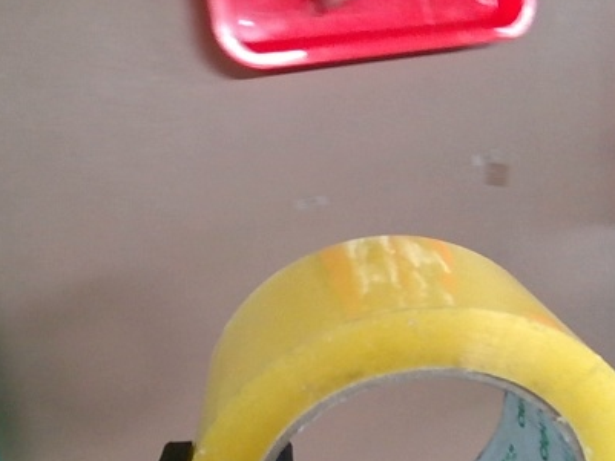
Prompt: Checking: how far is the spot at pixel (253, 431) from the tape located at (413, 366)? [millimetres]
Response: Around 37 millimetres.

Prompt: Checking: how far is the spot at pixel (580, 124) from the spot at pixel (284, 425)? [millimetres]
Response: Around 678 millimetres.

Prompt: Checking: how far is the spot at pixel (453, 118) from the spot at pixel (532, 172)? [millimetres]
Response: Around 129 millimetres.

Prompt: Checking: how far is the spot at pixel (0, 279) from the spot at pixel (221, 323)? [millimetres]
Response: Around 182 millimetres.

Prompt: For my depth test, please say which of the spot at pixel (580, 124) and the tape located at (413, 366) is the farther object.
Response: The spot at pixel (580, 124).

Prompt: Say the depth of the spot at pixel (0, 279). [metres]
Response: Around 0.422 metres.

